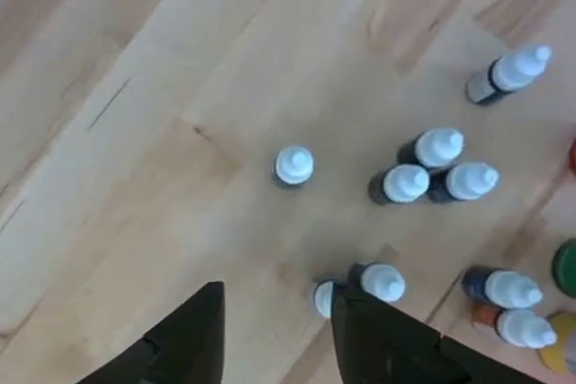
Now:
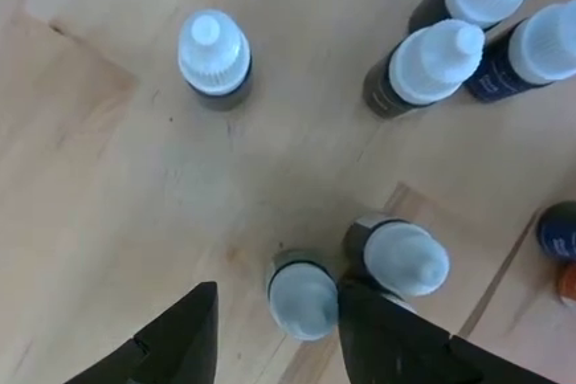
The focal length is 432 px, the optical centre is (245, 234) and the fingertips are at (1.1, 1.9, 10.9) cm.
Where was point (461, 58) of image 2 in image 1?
[417, 186]
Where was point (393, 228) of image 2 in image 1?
[378, 266]
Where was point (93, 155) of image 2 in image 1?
[207, 205]
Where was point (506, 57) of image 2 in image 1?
[445, 184]
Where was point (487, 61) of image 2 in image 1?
[437, 184]
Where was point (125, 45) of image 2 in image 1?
[235, 144]
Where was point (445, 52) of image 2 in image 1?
[410, 181]
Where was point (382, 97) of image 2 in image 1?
[378, 195]
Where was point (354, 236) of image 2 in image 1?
[354, 270]
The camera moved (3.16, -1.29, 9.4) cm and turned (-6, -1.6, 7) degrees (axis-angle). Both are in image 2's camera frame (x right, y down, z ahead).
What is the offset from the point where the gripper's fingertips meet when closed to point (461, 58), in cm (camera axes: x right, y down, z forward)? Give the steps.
Match in image 1: (417, 186)
Lens distortion: small
Corrected for the turn = (417, 186) rotated by (6, 1.6, -7) degrees = (425, 117)
Disparity in y = 117 − 58 = 59 px
Pixels from centre = 117 − 234 = -117 px
Depth = (focal length × move down − pixels from centre × move ahead) / disparity = (432 × (-1.29) − (-117) × 9.4) / 59 = (-557.28 − (-1099.8)) / 59 = 542.52 / 59 = 9.2 cm
Right of the camera = (x − centre x) × depth / focal length = (461 − 245) × 9.2 / 432 = 4.6 cm
Down from the camera = (y − centre y) × depth / focal length = (58 − 234) × 9.2 / 432 = -3.7 cm
Offset = (right, down, depth) − fingertips = (4.6, -3.7, 9.2) − (1.1, 1.9, 10.9) = (3.5, -5.6, -1.7) cm
Between the fingers? no
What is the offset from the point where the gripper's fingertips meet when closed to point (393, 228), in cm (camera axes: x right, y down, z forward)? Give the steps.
Match in image 1: (378, 266)
Lens distortion: small
Corrected for the turn = (378, 266) rotated by (6, 1.6, -7) degrees = (391, 204)
Disparity in y = 204 − 228 = -24 px
Pixels from centre = 204 − 234 = -30 px
Depth = (focal length × move down − pixels from centre × move ahead) / disparity = (432 × (-1.29) − (-30) × 9.4) / (-24) = (-557.28 − (-282)) / (-24) = -275.28 / (-24) = 11.5 cm
Right of the camera = (x − centre x) × depth / focal length = (393 − 245) × 11.5 / 432 = 3.9 cm
Down from the camera = (y − centre y) × depth / focal length = (228 − 234) × 11.5 / 432 = -0.2 cm
Offset = (right, down, depth) − fingertips = (3.9, -0.2, 11.5) − (1.1, 1.9, 10.9) = (2.8, -2.1, 0.6) cm
Between the fingers? maybe
